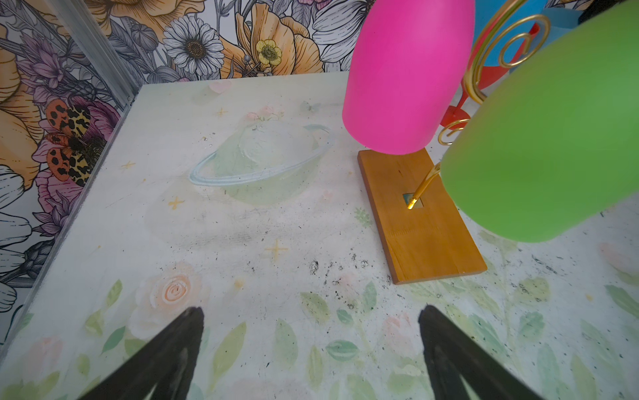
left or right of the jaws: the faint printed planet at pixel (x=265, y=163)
left
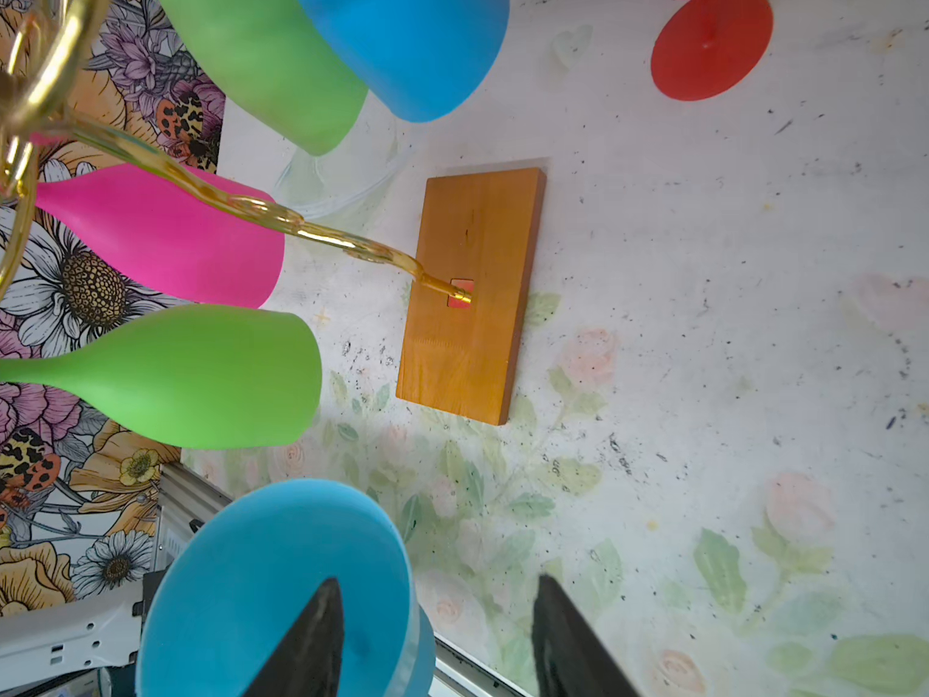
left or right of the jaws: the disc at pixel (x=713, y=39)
right
